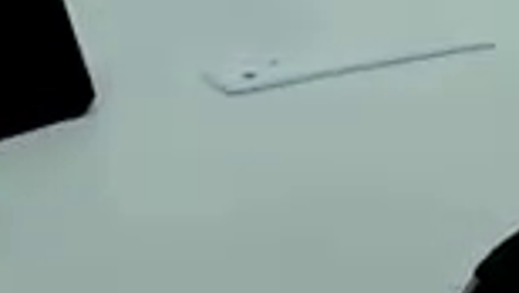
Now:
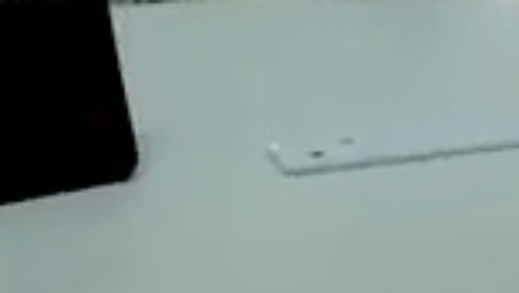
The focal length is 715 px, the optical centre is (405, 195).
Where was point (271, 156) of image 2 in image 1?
[209, 80]
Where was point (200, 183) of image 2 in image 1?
[150, 111]
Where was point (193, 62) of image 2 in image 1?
[118, 8]
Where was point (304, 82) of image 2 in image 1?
[217, 21]
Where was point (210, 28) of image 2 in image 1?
out of view
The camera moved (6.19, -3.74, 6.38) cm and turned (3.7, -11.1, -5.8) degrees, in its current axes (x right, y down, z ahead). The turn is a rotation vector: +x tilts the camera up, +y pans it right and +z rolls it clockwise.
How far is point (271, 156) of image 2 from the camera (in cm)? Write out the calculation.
Same point in image 1: (209, 80)
Lens distortion: too large to triangulate
Estimated depth ≈ 54.0 cm
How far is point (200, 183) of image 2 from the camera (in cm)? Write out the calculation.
Same point in image 1: (150, 111)
Lens distortion: too large to triangulate
Estimated depth ≈ 49.2 cm
